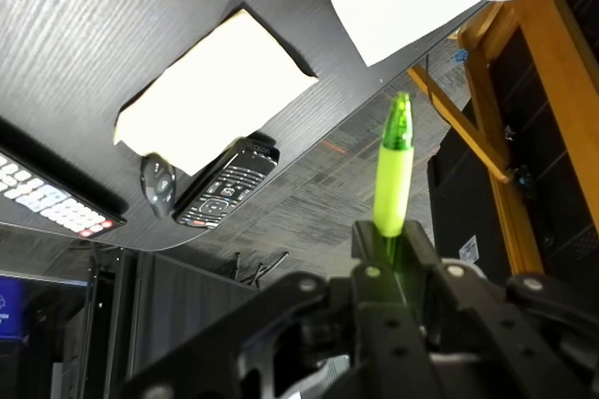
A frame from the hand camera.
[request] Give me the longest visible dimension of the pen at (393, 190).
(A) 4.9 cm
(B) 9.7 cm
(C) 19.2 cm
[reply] A
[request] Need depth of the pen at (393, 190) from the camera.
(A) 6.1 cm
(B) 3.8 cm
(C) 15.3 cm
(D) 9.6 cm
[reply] C
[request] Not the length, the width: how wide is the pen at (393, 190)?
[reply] 1.1 cm
